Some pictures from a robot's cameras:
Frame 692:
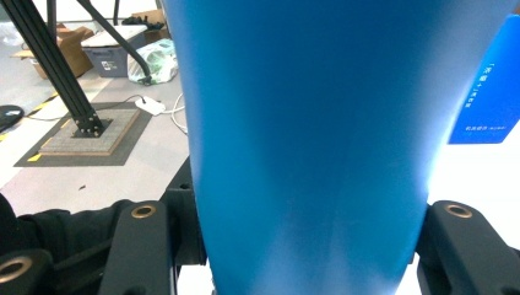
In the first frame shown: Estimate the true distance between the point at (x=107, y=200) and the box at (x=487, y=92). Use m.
1.40
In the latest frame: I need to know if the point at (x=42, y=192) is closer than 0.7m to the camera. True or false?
False
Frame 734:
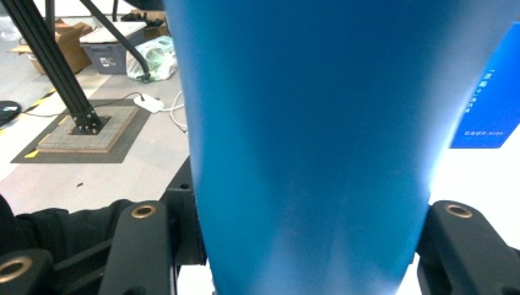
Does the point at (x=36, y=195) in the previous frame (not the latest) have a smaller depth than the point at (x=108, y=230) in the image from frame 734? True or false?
False
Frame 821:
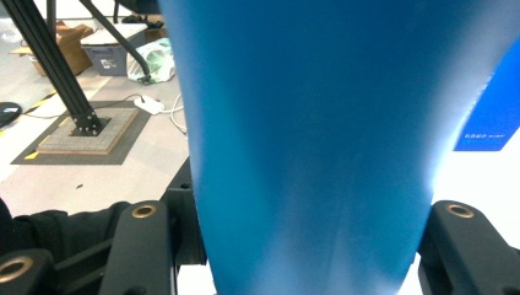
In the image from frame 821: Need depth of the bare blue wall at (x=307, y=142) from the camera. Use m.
0.04
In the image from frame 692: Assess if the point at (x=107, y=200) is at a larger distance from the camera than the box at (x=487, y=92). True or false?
True
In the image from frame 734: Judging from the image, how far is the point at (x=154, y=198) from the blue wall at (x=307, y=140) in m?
1.31
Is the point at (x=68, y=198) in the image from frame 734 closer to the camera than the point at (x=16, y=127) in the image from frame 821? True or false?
True
